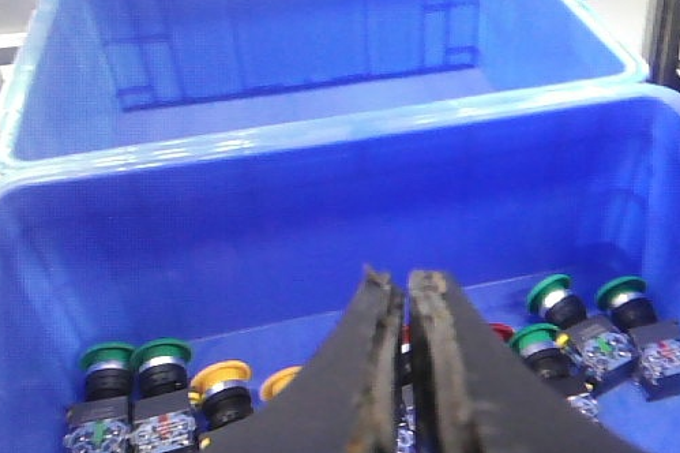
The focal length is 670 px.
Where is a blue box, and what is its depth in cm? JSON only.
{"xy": [188, 51], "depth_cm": 68.9}
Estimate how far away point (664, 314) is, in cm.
47.5
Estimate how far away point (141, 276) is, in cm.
42.9
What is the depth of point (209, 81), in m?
0.714
